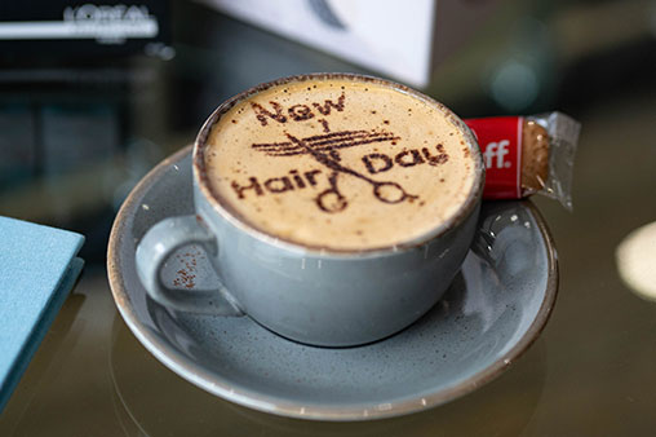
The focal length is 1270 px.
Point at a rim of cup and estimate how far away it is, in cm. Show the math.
Position in the image: (317, 248)
Endpoints: (193, 160), (482, 184)
Apparent size = √((482 - 193)² + (184 - 160)²) = 290 px
True size ≈ 9.5 cm
Depth = focal length × true size / apparent size = 1270 × 9.5 / 290 = 41.6 cm
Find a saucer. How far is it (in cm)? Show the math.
Position in the image: (359, 373)
Endpoints: (119, 310), (541, 326)
Apparent size = √((541 - 119)² + (326 - 310)²) = 422 px
True size ≈ 14.5 cm
Depth = focal length × true size / apparent size = 1270 × 14.5 / 422 = 43.6 cm
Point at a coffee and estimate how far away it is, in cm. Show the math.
Position in the image: (341, 164)
Endpoints: (204, 154), (475, 172)
Apparent size = √((475 - 204)² + (172 - 154)²) = 272 px
True size ≈ 9.3 cm
Depth = focal length × true size / apparent size = 1270 × 9.3 / 272 = 43.4 cm
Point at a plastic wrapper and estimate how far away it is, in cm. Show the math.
Position in the image: (527, 155)
Endpoints: (479, 145), (572, 163)
Apparent size = √((572 - 479)² + (163 - 145)²) = 95 px
True size ≈ 3.7 cm
Depth = focal length × true size / apparent size = 1270 × 3.7 / 95 = 49.5 cm
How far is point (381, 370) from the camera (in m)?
0.430
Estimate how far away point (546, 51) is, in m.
0.618
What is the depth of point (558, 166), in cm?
51.7
